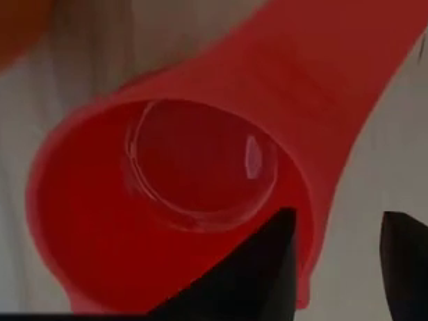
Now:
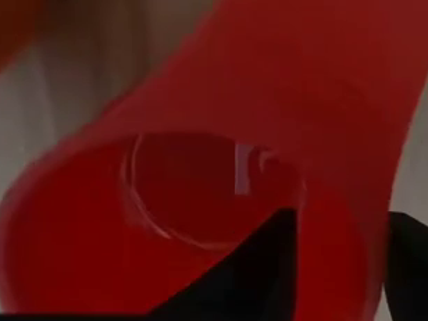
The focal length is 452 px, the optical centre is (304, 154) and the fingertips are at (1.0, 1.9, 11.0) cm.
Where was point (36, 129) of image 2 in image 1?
[46, 110]
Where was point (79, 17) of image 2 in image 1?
[80, 18]
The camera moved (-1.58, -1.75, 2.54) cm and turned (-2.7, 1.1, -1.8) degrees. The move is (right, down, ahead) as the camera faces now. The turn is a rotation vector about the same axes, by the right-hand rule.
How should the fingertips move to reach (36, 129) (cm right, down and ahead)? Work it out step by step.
In image 1: (46, 110)
Lens distortion: small
With the camera's turn undone = (46, 110) rotated by (2.7, -1.1, 1.8) degrees = (35, 79)
Disparity in y = 79 - 129 = -50 px
Pixels from centre = 79 - 154 = -75 px
Depth = (focal length · move down - pixels from centre · move ahead) / disparity = (452 · (-1.75) - (-75) · 2.54) / (-50) = (-791 - (-190.5)) / (-50) = -600.5 / (-50) = 12.0 cm
Right of the camera = (x - centre x) · depth / focal length = (36 - 304) · 12.0 / 452 = -7.1 cm
Down from the camera = (y - centre y) · depth / focal length = (129 - 154) · 12.0 / 452 = -0.7 cm
From the fingertips = (right, down, depth) - fingertips = (-7.1, -0.7, 12.0) - (1.0, 1.9, 11.0) = (-8.1, -2.6, 1.0) cm
Between the fingers? no
